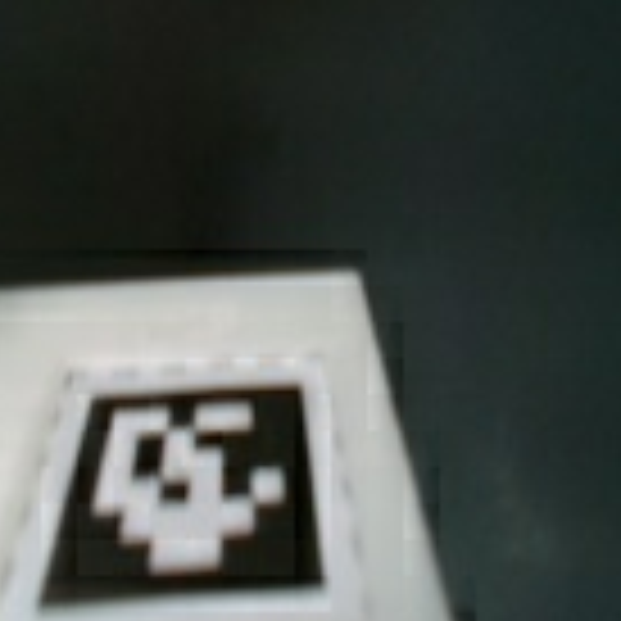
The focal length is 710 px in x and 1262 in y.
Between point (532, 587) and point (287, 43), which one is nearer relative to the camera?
point (287, 43)

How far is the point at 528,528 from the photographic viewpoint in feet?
0.494

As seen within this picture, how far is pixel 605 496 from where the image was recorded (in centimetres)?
15.1

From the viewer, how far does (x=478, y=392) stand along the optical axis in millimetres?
143

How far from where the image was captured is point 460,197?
5.28 inches

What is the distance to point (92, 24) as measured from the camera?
0.121 metres

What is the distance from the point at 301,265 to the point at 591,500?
0.218 feet

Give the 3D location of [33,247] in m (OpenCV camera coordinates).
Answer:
(-0.050, -0.006, 0.128)

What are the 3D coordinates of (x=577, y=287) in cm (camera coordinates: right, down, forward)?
(5.1, -0.2, 14.0)

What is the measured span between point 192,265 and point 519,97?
0.202ft

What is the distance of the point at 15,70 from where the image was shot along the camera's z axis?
121mm

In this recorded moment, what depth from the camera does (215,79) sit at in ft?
0.409

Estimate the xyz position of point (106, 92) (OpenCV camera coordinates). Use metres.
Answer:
(-0.036, -0.021, 0.123)

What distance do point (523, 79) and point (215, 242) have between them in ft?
0.190

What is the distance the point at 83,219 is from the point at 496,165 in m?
0.076

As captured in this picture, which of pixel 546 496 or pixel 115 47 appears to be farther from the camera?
pixel 546 496

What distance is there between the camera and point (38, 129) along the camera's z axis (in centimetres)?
12.3

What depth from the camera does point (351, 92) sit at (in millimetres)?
128

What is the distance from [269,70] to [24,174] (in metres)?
0.045
